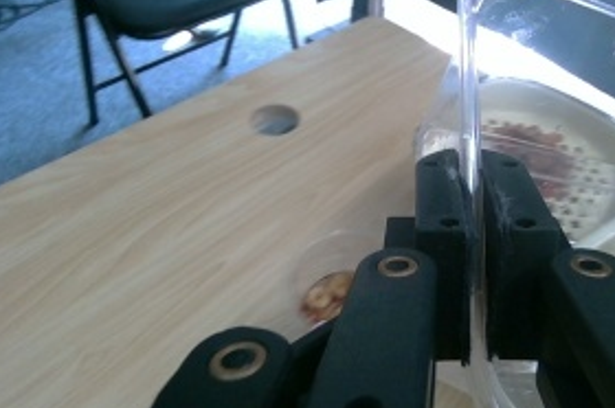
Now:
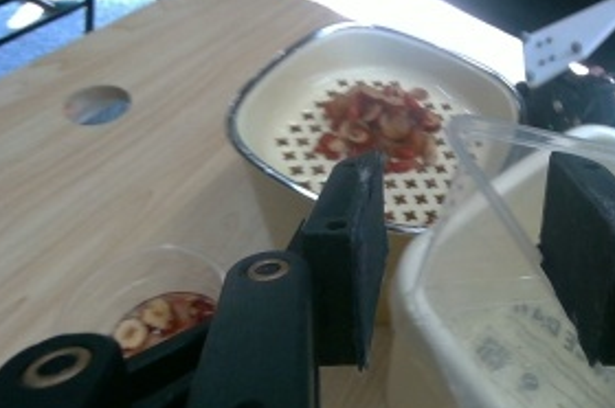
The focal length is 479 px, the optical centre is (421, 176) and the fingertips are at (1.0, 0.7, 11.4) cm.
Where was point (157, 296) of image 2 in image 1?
[339, 271]
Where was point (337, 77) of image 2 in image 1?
[490, 117]
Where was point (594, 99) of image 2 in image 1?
out of view
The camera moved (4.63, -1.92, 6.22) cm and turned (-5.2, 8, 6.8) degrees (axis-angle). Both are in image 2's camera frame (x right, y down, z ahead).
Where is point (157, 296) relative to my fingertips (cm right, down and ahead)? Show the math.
In image 1: (339, 271)
Lens distortion: small
Corrected for the turn = (339, 271) rotated by (5.2, -8, -6.8) degrees = (280, 242)
Parallax in x = 280 - 157 = 123 px
Pixels from centre = 280 - 421 = -141 px
Depth = (focal length · move right - pixels from centre · move ahead) / parallax = (479 · 4.63 - (-141) · 6.22) / 123 = (2217.77 - (-877.02)) / 123 = 3094.79 / 123 = 25.2 cm
Right of the camera ≈ -14.1 cm
Down from the camera ≈ 6.4 cm
Offset = (right, down, depth) - fingertips = (-14.1, 6.4, 25.2) - (1.0, 0.7, 11.4) = (-15.1, 5.7, 13.8) cm
Would the fingertips close on that exact spot? no
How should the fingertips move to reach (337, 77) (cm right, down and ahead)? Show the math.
In image 1: (490, 117)
Lens distortion: small
Corrected for the turn = (490, 117) rotated by (5.2, -8, -6.8) degrees = (413, 69)
Parallax in x = 413 - 337 = 76 px
Pixels from centre = 413 - 421 = -8 px
Depth = (focal length · move right - pixels from centre · move ahead) / parallax = (479 · 4.63 - (-8) · 6.22) / 76 = (2217.77 - (-49.76)) / 76 = 2267.53 / 76 = 29.8 cm
Right of the camera = (x - centre x) · depth / focal length = (337 - 421) · 29.8 / 479 = -5.2 cm
Down from the camera = (y - centre y) · depth / focal length = (77 - 176) · 29.8 / 479 = -6.2 cm
Offset = (right, down, depth) - fingertips = (-5.2, -6.2, 29.8) - (1.0, 0.7, 11.4) = (-6.2, -6.9, 18.4) cm
Would the fingertips close on that exact spot? no
